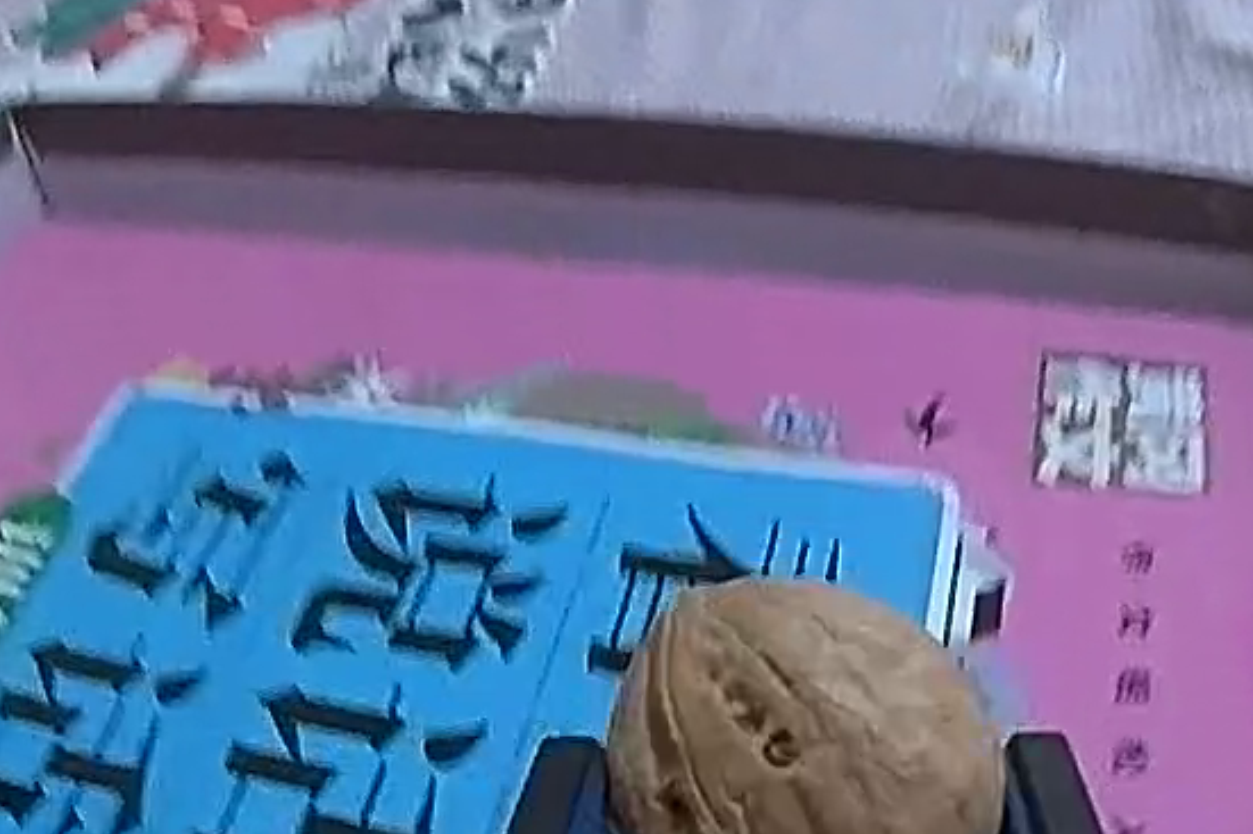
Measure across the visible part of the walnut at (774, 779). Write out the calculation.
Real size: about 3.1 cm
Opposite edges: (610, 779), (1001, 779)
Apparent size = 1001 - 610 = 391 px
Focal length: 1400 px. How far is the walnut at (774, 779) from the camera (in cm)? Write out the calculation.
Distance = focal length * real size / apparent size = 1400 * 3.1 / 391 = 11.1 cm
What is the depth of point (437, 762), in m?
0.200
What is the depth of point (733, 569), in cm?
22.7
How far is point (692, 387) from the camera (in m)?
0.257
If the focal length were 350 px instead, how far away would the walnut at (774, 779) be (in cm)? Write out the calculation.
Distance = focal length * real size / apparent size = 350 * 3.1 / 391 = 2.8 cm
